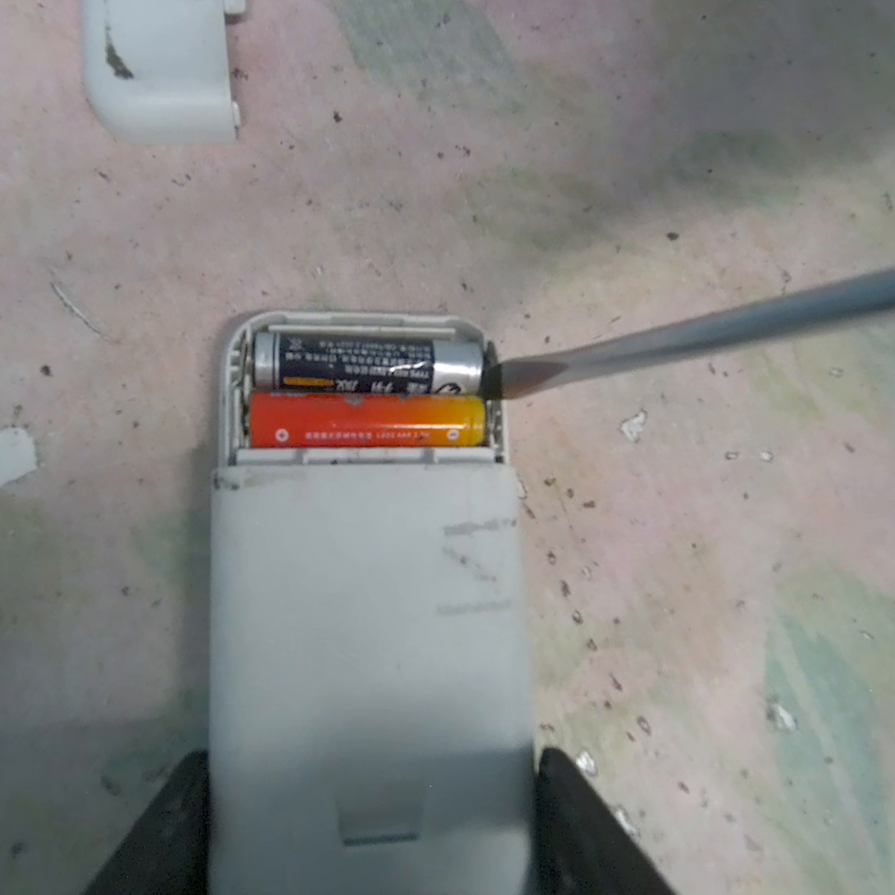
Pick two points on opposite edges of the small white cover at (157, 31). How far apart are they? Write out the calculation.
Real size ≈ 2.6 cm
Opposite edges: (84, 31), (226, 31)
Size in pixels = 226 - 84 = 142 px
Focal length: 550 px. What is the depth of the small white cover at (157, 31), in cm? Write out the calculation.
Distance = focal length · real size / size in pixels = 550 · 2.6 / 142 = 10.1 cm
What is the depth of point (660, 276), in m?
0.12
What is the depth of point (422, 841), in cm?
8.4
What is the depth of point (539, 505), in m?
0.11
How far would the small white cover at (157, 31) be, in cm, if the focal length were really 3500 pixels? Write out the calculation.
Distance = focal length · real size / size in pixels = 3500 · 2.6 / 142 = 64.1 cm
